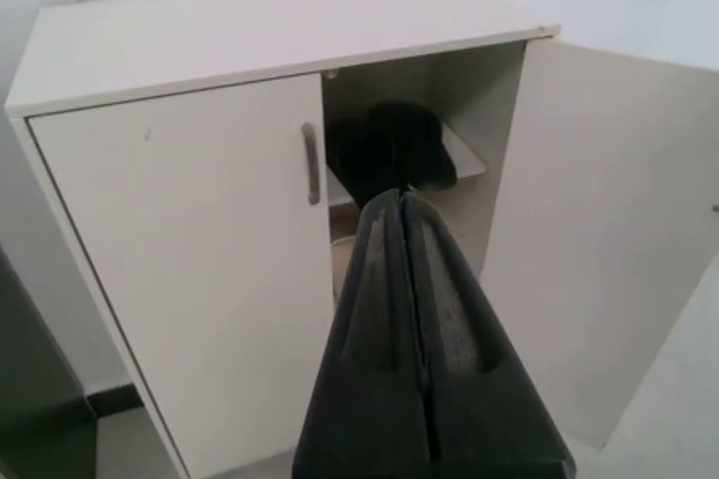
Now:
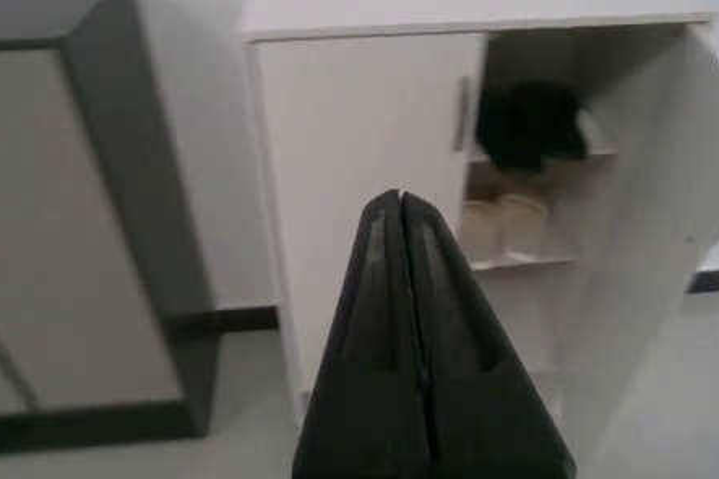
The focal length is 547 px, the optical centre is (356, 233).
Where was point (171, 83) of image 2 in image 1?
out of view
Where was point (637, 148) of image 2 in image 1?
[506, 169]
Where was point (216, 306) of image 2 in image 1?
[84, 390]
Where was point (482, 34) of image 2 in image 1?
[320, 74]
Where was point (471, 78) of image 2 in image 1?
[315, 123]
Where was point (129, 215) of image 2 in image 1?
out of view
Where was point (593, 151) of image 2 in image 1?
[462, 174]
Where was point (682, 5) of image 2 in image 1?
[525, 19]
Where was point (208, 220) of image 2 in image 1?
[50, 300]
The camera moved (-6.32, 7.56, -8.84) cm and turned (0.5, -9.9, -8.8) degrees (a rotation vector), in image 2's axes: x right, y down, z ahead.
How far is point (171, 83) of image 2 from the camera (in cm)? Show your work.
In image 1: out of view, so can't triangulate
Depth ≈ 85.7 cm
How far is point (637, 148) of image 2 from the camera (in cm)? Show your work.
In image 1: (506, 169)
Lens distortion: small
Without the rotation = (506, 169) rotated by (-0.5, 9.9, 8.8) degrees = (622, 203)
Parallax in y = 203 - 148 = 55 px
Pixels from centre = 203 - 233 = -30 px
Depth = (focal length · move down - pixels from centre · move ahead) / parallax = (547 · 7.56 - (-30) · (-8.84)) / 55 = (4135.32 - 265.2) / 55 = 3870.12 / 55 = 70.4 cm
